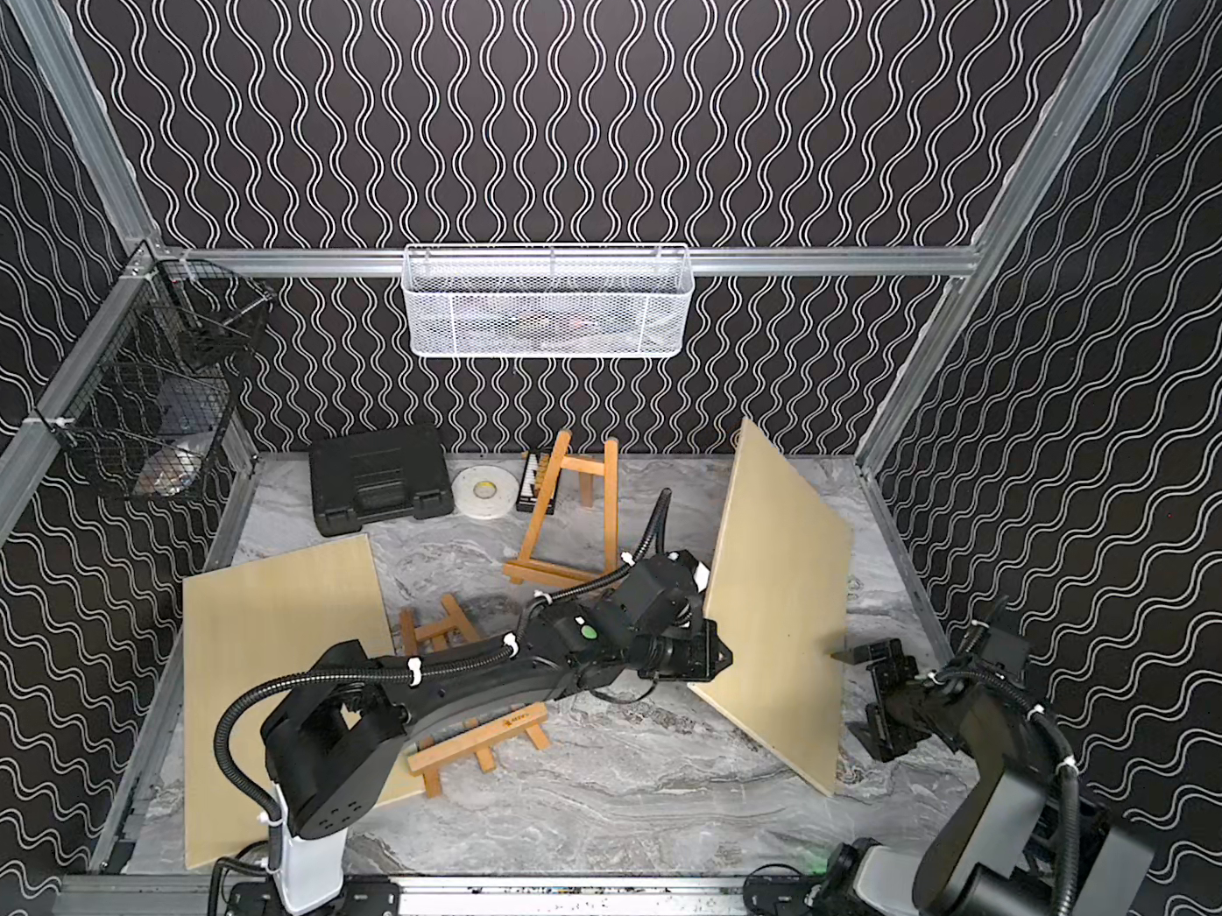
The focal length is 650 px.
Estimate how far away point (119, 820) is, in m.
0.874
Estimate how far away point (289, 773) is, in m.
0.483
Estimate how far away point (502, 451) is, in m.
1.265
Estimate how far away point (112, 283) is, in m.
0.889
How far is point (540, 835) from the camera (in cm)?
82.0
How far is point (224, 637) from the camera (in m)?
0.983
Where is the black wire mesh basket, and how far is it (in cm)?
(151, 399), 95.8 cm
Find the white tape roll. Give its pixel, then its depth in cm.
(480, 491), 117.3 cm
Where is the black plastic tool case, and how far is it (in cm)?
(356, 480), 113.3 cm
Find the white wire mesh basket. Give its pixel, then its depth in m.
(568, 293), 0.612 m
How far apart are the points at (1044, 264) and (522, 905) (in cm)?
104.1
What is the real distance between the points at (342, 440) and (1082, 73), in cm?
115.0
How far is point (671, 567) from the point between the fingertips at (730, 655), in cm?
20.7
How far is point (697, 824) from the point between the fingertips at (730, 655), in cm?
23.0
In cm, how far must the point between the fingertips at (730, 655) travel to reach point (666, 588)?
23.0
